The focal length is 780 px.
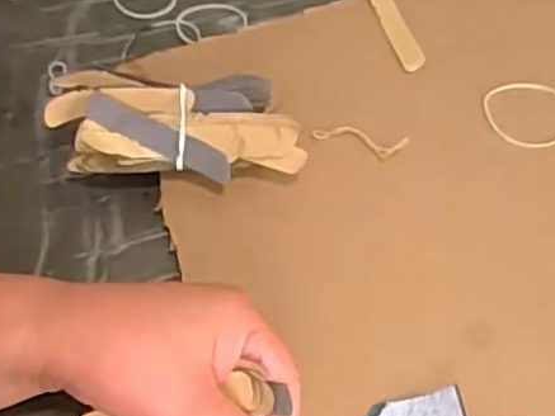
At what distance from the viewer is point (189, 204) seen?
460 mm

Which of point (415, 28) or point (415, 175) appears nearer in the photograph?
point (415, 175)

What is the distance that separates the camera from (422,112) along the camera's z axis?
489mm

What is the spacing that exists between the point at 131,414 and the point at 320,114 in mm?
234

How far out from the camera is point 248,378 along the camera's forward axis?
1.120 feet

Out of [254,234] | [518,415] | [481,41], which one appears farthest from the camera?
[481,41]

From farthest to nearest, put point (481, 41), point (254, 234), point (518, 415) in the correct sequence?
point (481, 41)
point (254, 234)
point (518, 415)

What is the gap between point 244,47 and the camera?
53.1 cm

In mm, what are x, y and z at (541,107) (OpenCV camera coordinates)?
(168, -64, 491)

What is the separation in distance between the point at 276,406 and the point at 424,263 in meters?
0.135

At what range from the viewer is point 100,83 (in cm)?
45.2

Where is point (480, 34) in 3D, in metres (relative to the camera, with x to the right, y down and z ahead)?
(0.137, -0.116, 0.527)

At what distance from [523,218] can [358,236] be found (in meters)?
0.094

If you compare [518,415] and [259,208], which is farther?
[259,208]

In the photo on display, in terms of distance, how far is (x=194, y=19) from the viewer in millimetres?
565

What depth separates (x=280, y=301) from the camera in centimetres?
42.9

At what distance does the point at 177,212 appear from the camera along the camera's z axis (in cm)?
45.8

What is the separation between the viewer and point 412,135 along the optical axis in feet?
1.565

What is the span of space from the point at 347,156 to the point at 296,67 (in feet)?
0.263

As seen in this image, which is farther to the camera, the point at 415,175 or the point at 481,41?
the point at 481,41

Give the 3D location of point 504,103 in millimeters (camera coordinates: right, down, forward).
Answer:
(145, -66, 496)

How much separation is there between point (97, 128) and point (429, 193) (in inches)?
7.66

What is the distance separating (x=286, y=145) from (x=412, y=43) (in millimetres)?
141
